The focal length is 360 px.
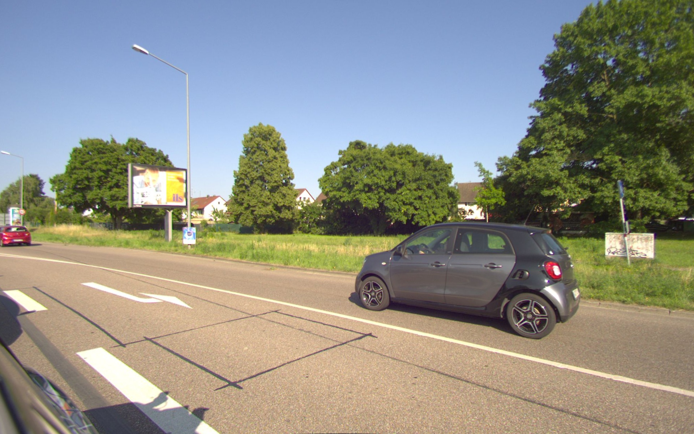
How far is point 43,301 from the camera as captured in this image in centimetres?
696

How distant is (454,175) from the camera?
135 ft

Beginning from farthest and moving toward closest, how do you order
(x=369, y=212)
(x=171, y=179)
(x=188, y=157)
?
(x=369, y=212)
(x=171, y=179)
(x=188, y=157)

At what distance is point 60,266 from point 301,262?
928cm

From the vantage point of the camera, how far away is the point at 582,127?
3439 cm

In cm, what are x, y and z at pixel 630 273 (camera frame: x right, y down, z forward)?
(335, 65, 418)

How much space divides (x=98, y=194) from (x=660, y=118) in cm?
6507

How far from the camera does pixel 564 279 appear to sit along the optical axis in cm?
451

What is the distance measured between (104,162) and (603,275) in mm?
60978

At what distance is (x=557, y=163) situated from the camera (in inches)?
1216

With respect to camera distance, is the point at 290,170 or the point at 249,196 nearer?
the point at 249,196

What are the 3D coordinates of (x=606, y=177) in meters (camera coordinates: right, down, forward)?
(23.01, -3.26, 31.35)

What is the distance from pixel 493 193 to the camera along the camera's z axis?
109 ft

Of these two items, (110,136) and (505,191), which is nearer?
(505,191)

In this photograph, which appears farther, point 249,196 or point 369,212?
point 249,196

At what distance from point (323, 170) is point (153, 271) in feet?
109

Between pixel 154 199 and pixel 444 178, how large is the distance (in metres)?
26.3

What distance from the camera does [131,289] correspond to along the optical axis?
8435 mm

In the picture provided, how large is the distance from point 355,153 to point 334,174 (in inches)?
144

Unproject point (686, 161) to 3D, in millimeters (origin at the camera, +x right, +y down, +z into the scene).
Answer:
(28122, -4293, 29363)

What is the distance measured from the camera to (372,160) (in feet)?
118

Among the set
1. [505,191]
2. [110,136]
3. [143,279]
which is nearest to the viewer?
[143,279]

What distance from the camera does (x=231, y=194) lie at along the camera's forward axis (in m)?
48.0
